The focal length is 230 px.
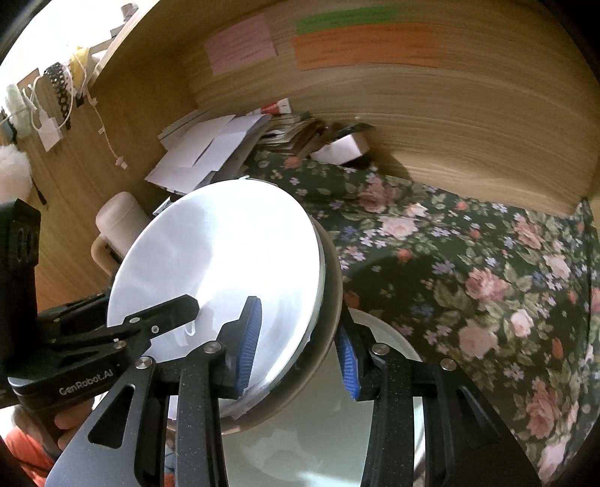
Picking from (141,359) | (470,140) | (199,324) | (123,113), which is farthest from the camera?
(123,113)

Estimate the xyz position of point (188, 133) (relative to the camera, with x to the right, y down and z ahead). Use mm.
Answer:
(-201, -218, 370)

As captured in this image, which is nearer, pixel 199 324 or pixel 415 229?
pixel 199 324

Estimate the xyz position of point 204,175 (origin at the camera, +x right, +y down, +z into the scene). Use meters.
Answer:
(-0.104, -0.085, 0.250)

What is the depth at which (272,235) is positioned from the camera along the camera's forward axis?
0.142 metres

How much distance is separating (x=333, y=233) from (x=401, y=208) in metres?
0.116

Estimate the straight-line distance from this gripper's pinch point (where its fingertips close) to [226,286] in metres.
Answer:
0.060

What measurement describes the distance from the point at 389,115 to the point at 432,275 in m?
0.234

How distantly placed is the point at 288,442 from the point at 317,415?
3.7 cm

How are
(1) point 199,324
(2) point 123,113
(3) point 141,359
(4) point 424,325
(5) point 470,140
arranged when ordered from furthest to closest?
(2) point 123,113 > (5) point 470,140 > (4) point 424,325 > (1) point 199,324 > (3) point 141,359

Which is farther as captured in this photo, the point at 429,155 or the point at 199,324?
the point at 429,155

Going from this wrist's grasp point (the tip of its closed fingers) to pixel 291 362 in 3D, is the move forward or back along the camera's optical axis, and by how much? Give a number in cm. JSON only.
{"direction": "back", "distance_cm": 5.2}

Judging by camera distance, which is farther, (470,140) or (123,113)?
(123,113)

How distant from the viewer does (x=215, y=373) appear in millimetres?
67

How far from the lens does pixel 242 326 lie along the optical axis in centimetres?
9.1

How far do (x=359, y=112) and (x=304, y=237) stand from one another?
0.298m

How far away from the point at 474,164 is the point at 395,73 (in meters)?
0.179

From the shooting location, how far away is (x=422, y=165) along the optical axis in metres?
0.310

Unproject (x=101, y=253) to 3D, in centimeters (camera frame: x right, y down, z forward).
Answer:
(-30.7, 0.8, 27.5)

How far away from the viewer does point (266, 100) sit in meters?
0.352

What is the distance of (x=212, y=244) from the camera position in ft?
0.560

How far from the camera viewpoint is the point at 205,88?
0.371m

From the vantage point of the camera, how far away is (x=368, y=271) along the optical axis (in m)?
0.253

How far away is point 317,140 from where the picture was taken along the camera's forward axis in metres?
0.292

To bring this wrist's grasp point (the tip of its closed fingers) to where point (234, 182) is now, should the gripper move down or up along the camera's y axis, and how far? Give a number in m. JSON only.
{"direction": "up", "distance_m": 0.080}

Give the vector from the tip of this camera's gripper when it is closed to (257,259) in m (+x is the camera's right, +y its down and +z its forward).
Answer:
(-0.026, -0.029, 0.025)

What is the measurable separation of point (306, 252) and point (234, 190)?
78 millimetres
